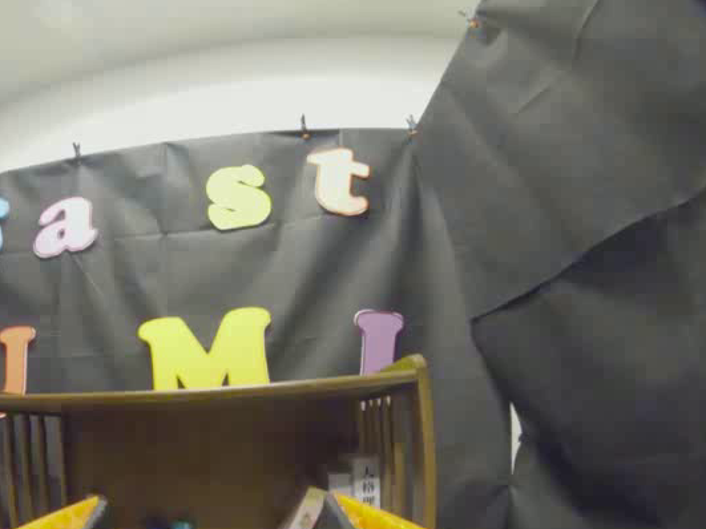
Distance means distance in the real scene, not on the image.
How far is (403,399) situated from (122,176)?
1.233 metres

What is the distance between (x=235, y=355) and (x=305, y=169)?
0.708m

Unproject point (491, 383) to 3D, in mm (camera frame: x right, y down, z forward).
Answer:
(380, 329, 1044)

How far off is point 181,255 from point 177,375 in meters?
0.390

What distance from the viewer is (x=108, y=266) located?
3.537 ft

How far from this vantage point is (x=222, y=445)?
24.91 inches

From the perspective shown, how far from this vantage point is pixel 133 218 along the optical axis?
46.00 inches

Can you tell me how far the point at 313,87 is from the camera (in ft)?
6.548

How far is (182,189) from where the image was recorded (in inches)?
49.18

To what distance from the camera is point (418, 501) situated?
34.8 centimetres

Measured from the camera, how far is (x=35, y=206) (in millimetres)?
1131

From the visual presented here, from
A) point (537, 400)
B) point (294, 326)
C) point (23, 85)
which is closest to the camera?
point (537, 400)

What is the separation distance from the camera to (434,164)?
1.333 meters

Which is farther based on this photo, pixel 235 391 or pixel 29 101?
pixel 29 101

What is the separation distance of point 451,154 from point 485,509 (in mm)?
1109

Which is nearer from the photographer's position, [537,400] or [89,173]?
[537,400]

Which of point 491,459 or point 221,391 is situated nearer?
point 221,391

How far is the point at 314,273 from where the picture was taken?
3.798 ft

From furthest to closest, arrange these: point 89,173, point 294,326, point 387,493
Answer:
point 89,173 > point 294,326 > point 387,493

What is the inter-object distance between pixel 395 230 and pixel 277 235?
13.59 inches

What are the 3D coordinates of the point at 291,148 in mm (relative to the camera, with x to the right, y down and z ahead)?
(-181, -452, 1392)

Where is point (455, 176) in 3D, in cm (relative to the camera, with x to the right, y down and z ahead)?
(31.5, -30.1, 122.1)

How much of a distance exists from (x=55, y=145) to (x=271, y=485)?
2.130m
